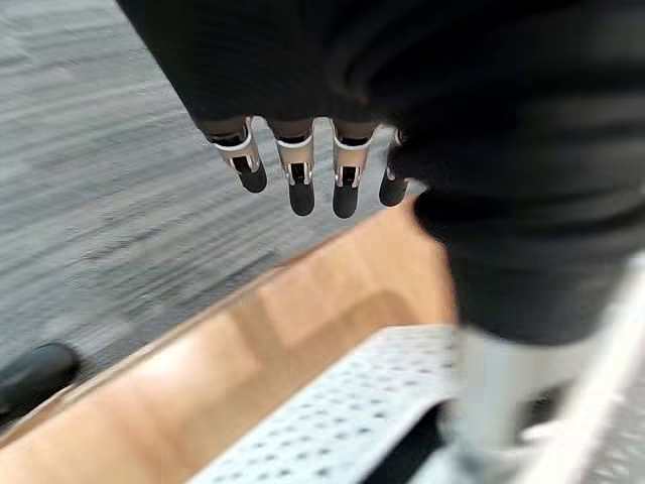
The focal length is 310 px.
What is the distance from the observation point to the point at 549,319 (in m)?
0.080

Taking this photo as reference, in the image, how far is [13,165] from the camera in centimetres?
45.3

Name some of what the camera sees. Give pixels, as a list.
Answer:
- basket wall (354, 425)

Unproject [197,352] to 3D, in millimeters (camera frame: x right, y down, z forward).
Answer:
(-77, 53, 181)

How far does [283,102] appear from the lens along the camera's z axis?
8.1cm

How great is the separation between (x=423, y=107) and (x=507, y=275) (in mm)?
45

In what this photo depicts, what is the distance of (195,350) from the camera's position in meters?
0.180

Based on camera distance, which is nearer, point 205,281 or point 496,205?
point 496,205

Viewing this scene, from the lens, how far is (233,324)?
0.637ft

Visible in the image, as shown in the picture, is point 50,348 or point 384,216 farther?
point 50,348

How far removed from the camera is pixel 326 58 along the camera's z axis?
0.065 metres

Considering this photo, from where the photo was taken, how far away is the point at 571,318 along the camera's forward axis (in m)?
0.078

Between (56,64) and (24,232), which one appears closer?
(24,232)

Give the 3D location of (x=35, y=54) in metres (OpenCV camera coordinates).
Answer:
(-0.469, -0.326, 0.487)

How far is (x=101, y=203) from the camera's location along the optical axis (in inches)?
19.62

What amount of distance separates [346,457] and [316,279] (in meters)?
0.132

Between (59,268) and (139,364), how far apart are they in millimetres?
417

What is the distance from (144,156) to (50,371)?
0.355m
